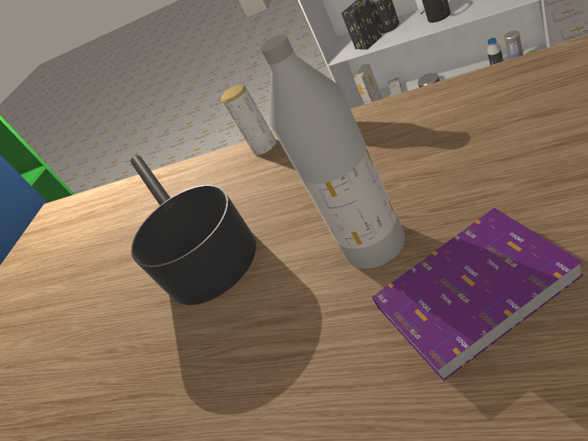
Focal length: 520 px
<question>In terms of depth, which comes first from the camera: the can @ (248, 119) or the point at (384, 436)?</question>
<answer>point at (384, 436)</answer>
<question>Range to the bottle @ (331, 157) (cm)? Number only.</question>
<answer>56.6</answer>
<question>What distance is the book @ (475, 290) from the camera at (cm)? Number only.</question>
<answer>55.9</answer>
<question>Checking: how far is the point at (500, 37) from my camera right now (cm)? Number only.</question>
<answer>200.2</answer>
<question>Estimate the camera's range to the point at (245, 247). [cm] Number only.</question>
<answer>78.3</answer>
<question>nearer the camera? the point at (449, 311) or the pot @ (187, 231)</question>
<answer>point at (449, 311)</answer>
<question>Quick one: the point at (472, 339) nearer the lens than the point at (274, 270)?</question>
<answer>Yep.</answer>
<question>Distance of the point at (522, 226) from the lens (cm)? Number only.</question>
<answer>59.2</answer>
